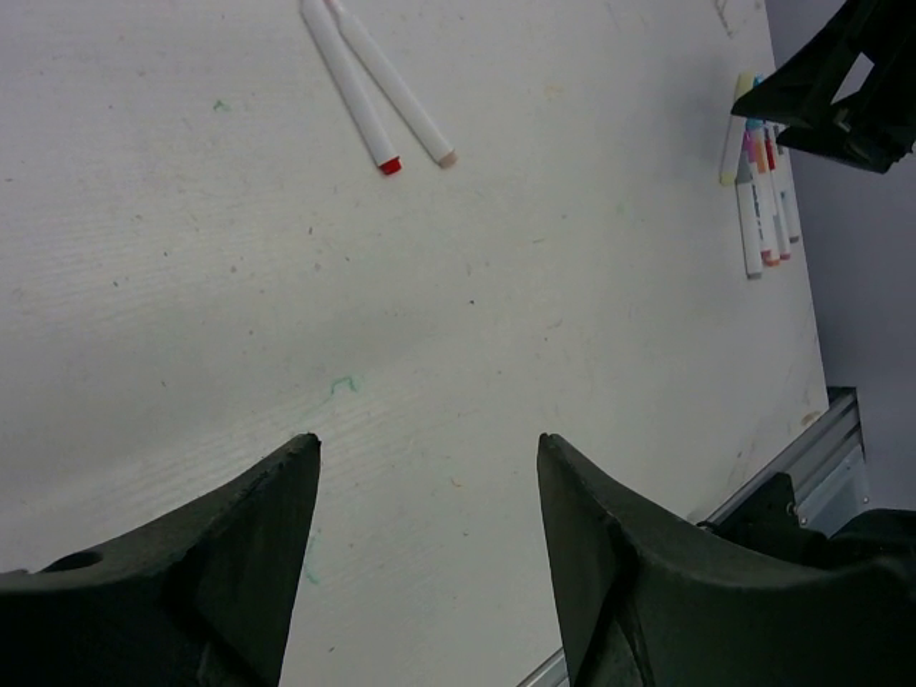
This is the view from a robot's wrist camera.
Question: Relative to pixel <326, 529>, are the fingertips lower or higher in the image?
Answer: higher

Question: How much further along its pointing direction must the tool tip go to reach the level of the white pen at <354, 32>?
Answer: around 24.1 cm

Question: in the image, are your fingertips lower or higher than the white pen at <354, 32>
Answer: lower

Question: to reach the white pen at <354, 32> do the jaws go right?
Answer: no

